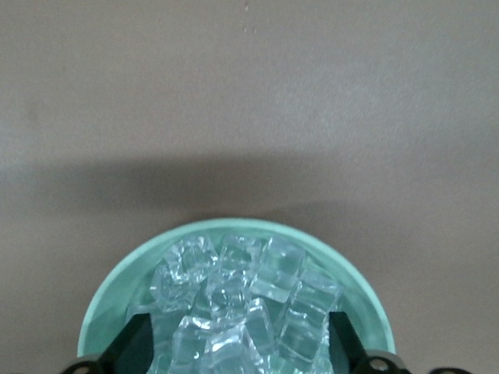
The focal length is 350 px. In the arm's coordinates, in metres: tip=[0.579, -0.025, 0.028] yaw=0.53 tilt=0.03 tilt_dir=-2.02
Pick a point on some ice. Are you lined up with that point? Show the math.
Ice: at (244, 322)
Where the gripper would land: (241, 313)
Error right in the image ≈ 0.002 m
Error up in the image ≈ -0.005 m
Image right, in the arm's axes = (cos(yaw), sin(yaw)) = (cos(0.53), sin(0.53)) = (0.863, 0.506)
Image up, in the arm's axes = (-sin(yaw), cos(yaw)) = (-0.506, 0.863)
Move = error right * image right + error up * image up = 0.002 * (0.863, 0.506) + (-0.005) * (-0.506, 0.863) = (0.004, -0.003) m
Target = tip + move = (0.579, -0.025) + (0.004, -0.003) = (0.583, -0.028) m
Distance to move = sqrt(0.004^2 + (-0.003)^2) = 0.005 m
Lined up (within 0.02 m)? 0.005 < 0.02, so yes
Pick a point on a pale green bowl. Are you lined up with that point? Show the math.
Pale green bowl: at (244, 227)
Where the gripper would land: (241, 313)
Error right in the image ≈ 0.004 m
Error up in the image ≈ 0.048 m
Image right, in the arm's axes = (cos(yaw), sin(yaw)) = (cos(0.53), sin(0.53)) = (0.863, 0.506)
Image up, in the arm's axes = (-sin(yaw), cos(yaw)) = (-0.506, 0.863)
Move = error right * image right + error up * image up = 0.004 * (0.863, 0.506) + 0.048 * (-0.506, 0.863) = (-0.021, 0.043) m
Target = tip + move = (0.579, -0.025) + (-0.021, 0.043) = (0.558, 0.018) m
Distance to move = sqrt((-0.021)^2 + 0.043^2) = 0.048 m
Lined up (within 0.02 m)? 0.048 >= 0.02, so no
